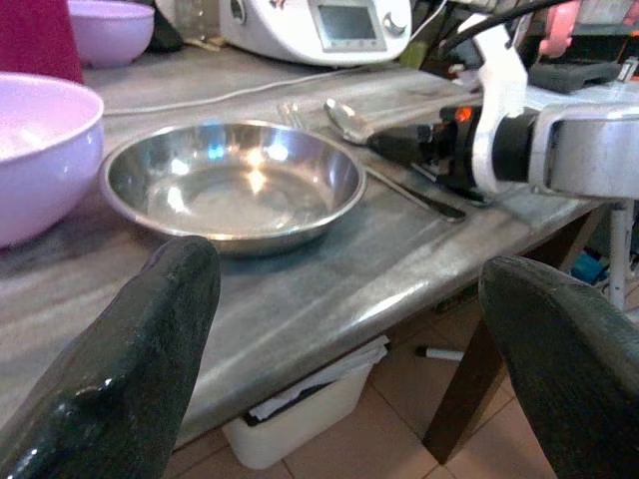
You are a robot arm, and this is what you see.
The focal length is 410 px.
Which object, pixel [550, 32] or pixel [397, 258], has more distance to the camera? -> pixel [550, 32]
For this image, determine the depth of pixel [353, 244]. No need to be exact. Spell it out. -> two hundred fifty-six millimetres
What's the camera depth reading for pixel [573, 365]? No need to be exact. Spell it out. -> sixty-six millimetres
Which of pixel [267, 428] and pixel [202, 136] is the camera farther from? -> pixel [267, 428]
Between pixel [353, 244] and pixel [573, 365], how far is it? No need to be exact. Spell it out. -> one hundred ninety-two millimetres
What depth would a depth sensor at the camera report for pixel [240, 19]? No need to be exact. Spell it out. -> six hundred one millimetres
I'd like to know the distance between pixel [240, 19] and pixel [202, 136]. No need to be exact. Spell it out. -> three hundred ninety-eight millimetres
